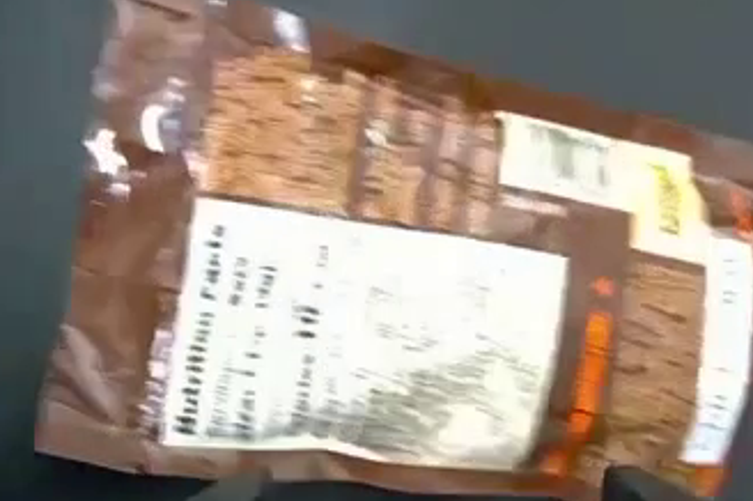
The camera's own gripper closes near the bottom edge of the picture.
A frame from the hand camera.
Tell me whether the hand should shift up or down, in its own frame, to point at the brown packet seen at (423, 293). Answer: up
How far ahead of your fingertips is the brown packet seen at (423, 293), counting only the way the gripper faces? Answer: 0.023 m
